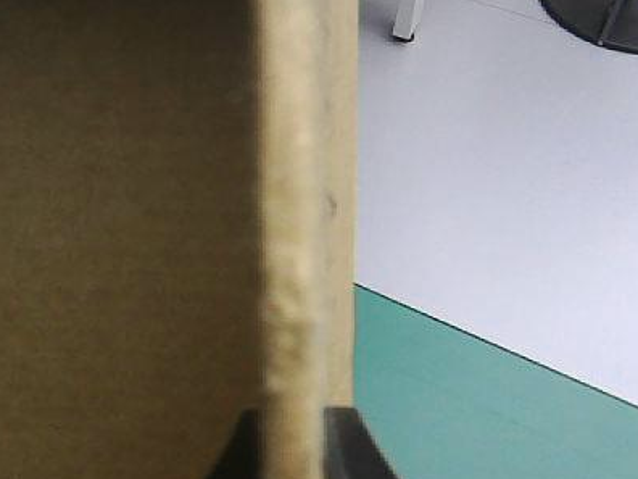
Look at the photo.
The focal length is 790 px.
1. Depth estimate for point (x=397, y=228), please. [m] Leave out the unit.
1.703
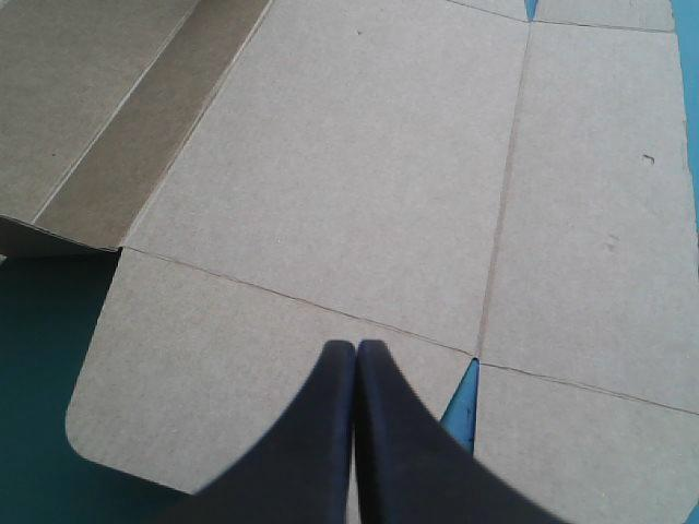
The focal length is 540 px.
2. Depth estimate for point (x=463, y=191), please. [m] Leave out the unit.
0.320
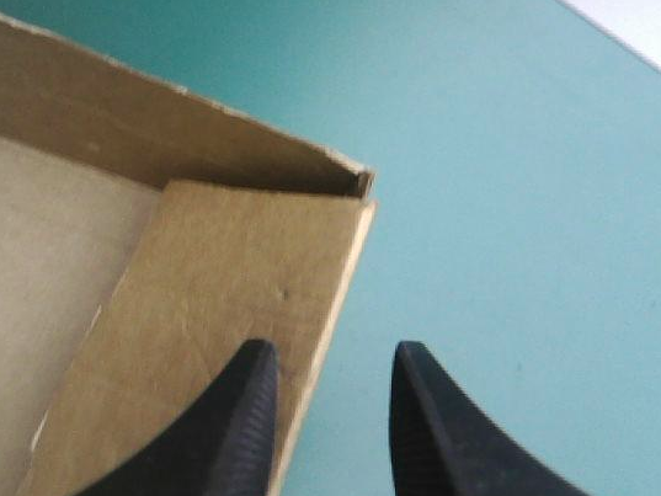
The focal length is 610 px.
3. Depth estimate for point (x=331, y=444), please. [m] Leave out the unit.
0.287
